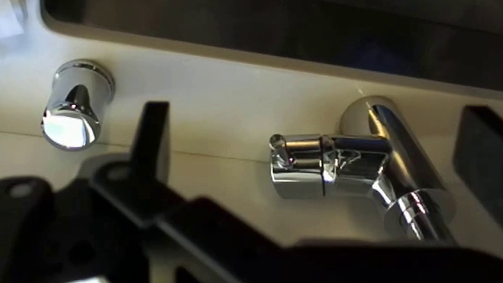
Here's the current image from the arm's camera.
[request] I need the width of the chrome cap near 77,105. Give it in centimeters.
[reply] 4.1 centimeters
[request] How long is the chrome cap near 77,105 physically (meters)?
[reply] 0.070 meters
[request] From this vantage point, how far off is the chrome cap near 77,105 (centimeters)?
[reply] 36.5 centimeters
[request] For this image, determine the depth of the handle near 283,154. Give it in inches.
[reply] 15.3 inches
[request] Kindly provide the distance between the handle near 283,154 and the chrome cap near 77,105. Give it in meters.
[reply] 0.151 meters
